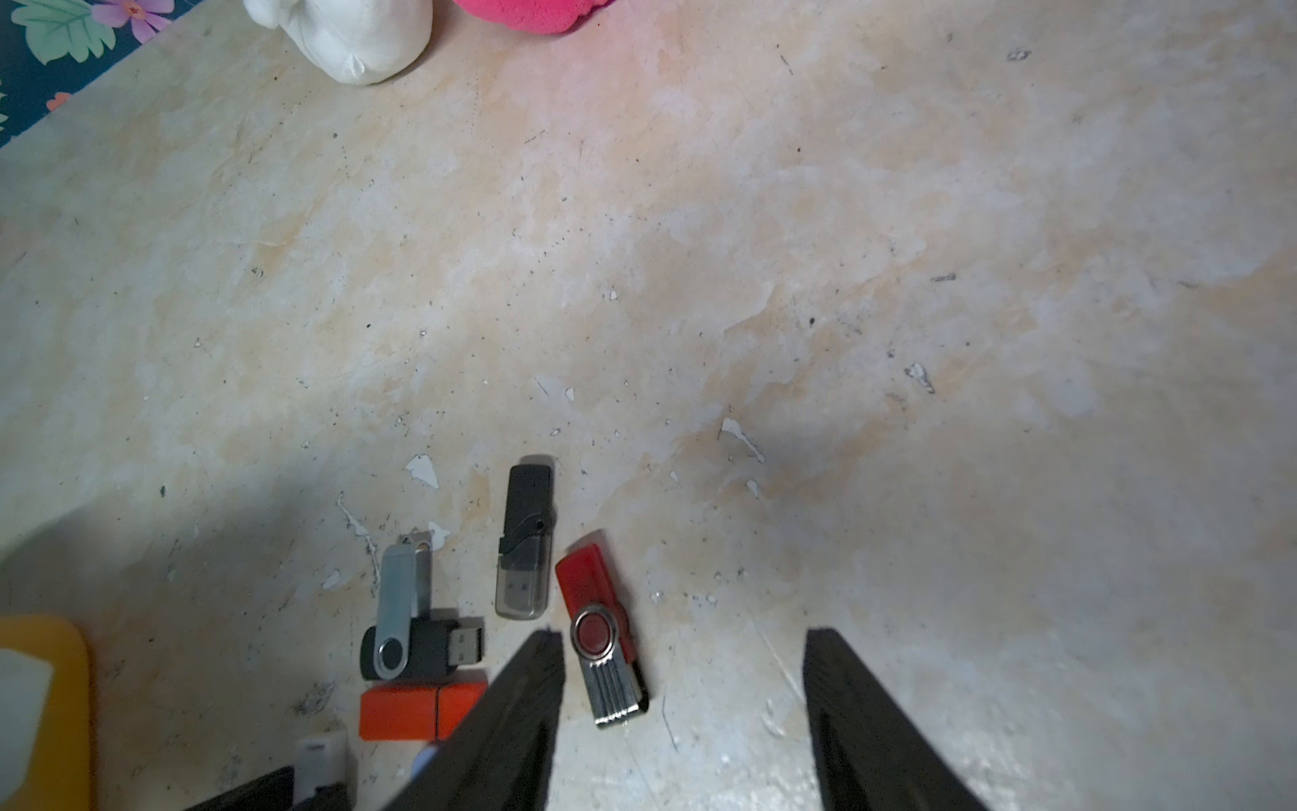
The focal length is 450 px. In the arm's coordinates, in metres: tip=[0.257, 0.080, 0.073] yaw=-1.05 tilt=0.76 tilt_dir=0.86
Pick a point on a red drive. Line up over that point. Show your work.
Red drive: pixel (601, 629)
Going straight down, the gripper lands at: (736, 604)
Gap right in the image ~ -0.046 m
Gap up in the image ~ -0.008 m
Image right, in the arm's axes = (cos(yaw), sin(yaw)) = (cos(-1.05), sin(-1.05)) = (0.498, -0.867)
Image up, in the arm's axes = (-sin(yaw), cos(yaw)) = (0.867, 0.498)
Move = gap right * image right + gap up * image up = -0.046 * (0.498, -0.867) + (-0.008) * (0.867, 0.498) = (-0.030, 0.036) m
Goal = tip + move = (0.257, 0.080) + (-0.030, 0.036) = (0.227, 0.116) m
Length of the move = sqrt((-0.030)**2 + 0.036**2) = 0.047 m
Lined up to begin with (within 0.02 m)? 0.047 >= 0.02, so no
